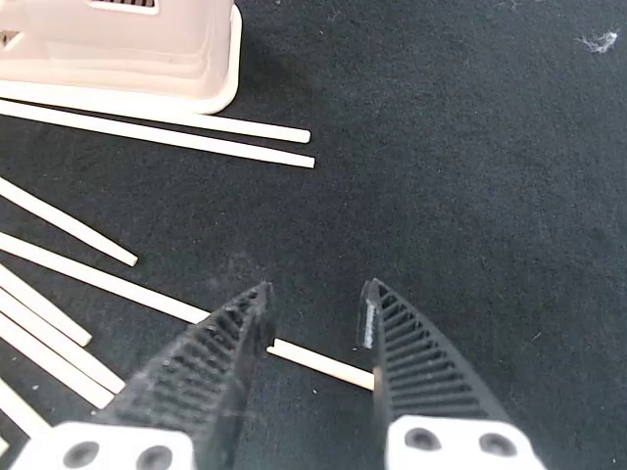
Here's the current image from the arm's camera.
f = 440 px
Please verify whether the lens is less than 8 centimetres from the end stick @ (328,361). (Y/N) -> N
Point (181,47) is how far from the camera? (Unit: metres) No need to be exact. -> Around 0.17 metres.
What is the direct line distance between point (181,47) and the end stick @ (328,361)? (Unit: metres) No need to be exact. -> Somewhere around 0.14 metres.
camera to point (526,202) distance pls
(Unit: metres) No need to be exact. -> I'd estimate 0.22 metres.
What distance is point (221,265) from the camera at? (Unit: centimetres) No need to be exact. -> 19 centimetres.
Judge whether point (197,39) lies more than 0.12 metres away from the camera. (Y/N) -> Y
